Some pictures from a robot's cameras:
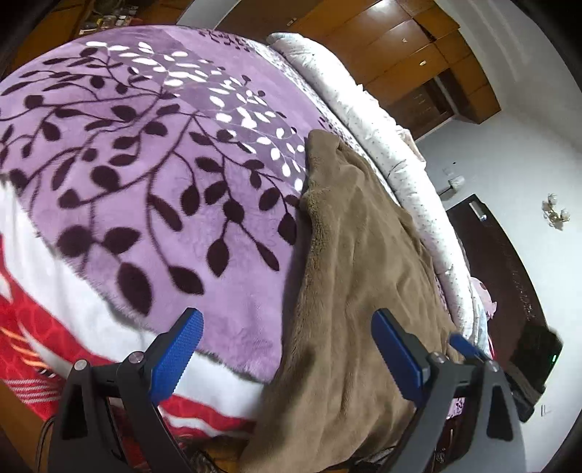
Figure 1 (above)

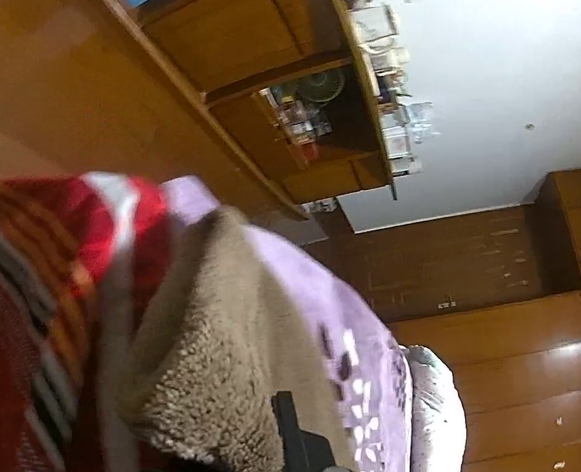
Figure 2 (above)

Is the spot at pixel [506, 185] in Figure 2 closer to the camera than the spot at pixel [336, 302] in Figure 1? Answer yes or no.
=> no
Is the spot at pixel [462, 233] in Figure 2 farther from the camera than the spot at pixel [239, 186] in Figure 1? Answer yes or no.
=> yes
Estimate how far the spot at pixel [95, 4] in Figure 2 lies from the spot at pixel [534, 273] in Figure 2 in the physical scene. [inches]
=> about 145.8in
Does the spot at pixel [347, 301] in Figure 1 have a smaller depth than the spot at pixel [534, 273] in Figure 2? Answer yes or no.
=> yes
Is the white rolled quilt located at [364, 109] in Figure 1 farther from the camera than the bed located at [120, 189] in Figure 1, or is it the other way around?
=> the white rolled quilt
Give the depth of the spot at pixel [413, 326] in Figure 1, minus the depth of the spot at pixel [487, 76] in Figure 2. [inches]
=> -60.8in
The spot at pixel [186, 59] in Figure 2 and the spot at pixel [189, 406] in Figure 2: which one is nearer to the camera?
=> the spot at pixel [189, 406] in Figure 2
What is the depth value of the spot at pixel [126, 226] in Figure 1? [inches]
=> about 4.0in
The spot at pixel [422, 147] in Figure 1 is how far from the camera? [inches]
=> about 105.9in
